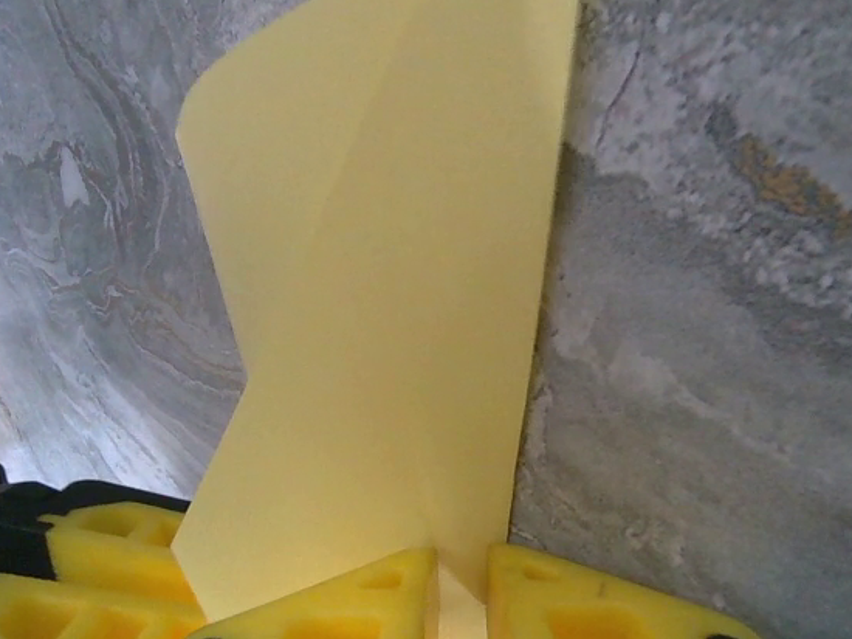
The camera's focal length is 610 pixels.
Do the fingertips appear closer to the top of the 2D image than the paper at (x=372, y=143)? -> No.
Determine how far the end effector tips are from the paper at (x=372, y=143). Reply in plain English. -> 6.6 centimetres away.
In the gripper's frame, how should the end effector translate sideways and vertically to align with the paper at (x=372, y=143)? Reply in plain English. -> The gripper should go 1.3 centimetres left and 6.1 centimetres up.
